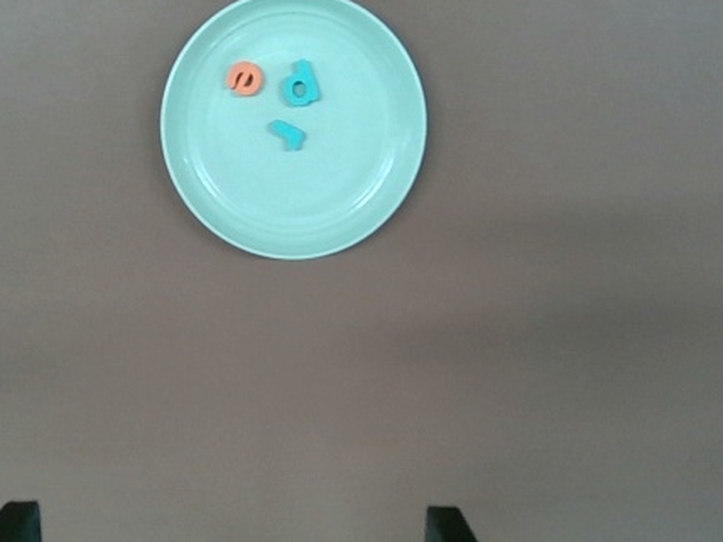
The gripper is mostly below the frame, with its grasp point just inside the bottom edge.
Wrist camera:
<question>How far forward is the blue plate at 276,196, measured from the fingertips along where the gripper points?</question>
<answer>roughly 37.3 centimetres</answer>
<question>What left-right shift would put the TCP in line with the blue plate at 276,196?</question>
<answer>0.9 centimetres right</answer>
<question>To line the tool tip up with the blue plate at 276,196, do you move up or down in the image?</question>
<answer>up</answer>
